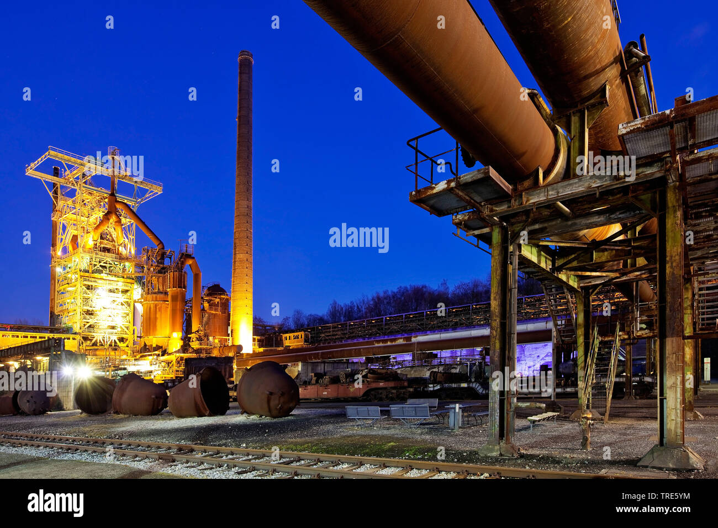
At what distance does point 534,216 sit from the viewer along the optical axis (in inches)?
408

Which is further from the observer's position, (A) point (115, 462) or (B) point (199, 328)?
(B) point (199, 328)

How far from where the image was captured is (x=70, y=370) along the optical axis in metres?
28.9

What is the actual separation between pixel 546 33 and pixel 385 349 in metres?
30.4

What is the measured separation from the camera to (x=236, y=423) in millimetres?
18031

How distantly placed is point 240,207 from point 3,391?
28.1 m

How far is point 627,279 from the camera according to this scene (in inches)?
588

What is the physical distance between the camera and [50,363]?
28.2 metres

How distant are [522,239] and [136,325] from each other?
63804 mm

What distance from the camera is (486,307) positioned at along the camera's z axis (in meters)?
44.3

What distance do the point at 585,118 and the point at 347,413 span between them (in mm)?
12884

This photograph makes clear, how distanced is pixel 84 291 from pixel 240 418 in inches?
1445

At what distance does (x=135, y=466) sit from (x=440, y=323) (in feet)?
133

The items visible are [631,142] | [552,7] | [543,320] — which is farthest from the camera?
[543,320]

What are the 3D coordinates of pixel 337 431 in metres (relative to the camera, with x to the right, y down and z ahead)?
(-0.70, 5.39, 15.16)

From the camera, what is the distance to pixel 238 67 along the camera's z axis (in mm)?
55688

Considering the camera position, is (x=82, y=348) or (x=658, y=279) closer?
(x=658, y=279)

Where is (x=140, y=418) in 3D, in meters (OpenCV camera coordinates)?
(-10.37, 7.31, 22.31)

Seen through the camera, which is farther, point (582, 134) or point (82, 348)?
point (82, 348)

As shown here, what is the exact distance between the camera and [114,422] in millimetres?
20922

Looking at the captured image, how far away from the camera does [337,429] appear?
15594 millimetres

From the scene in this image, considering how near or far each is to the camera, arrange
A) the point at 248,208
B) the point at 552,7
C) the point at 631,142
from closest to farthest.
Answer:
the point at 552,7 < the point at 631,142 < the point at 248,208

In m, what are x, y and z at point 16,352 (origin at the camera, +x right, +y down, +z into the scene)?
(-22.51, 5.79, 30.94)
